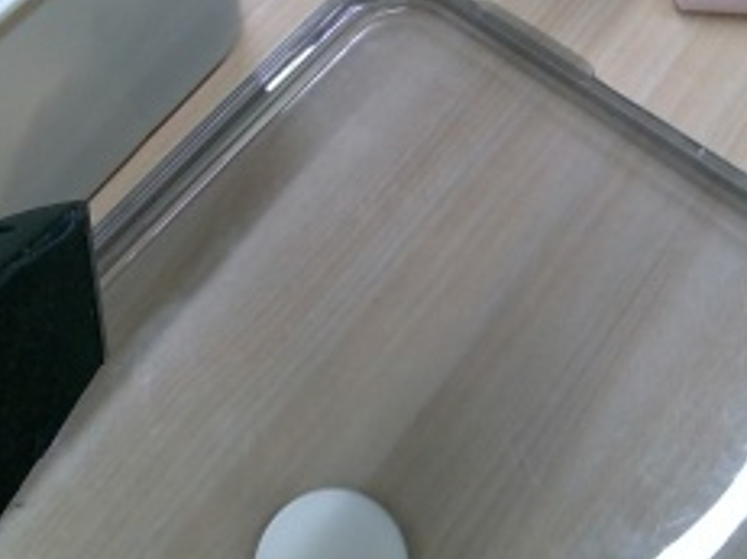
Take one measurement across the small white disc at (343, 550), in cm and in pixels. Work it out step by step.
Physical span ≈ 3.4 cm
Edges: (257, 550), (405, 550)
Apparent span = 405 - 257 = 148 px
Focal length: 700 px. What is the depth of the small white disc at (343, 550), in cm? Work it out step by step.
Depth = focal length * physical span / apparent span = 700 * 3.4 / 148 = 16.1 cm
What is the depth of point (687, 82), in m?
0.216
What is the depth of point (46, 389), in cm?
7.9
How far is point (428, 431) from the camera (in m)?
0.175
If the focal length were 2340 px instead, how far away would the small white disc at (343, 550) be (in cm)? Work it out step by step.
Depth = focal length * physical span / apparent span = 2340 * 3.4 / 148 = 53.8 cm
